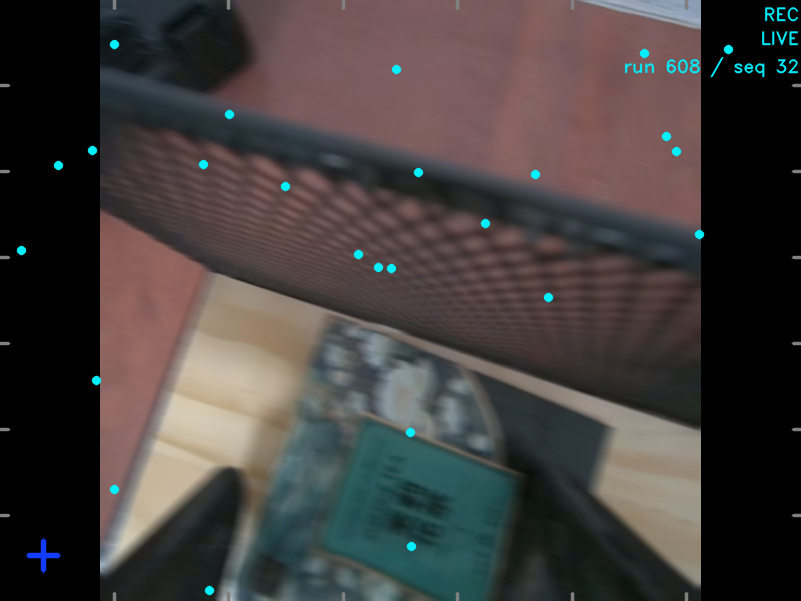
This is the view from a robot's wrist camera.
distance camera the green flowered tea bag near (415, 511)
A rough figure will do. Somewhere near 0.09 m.
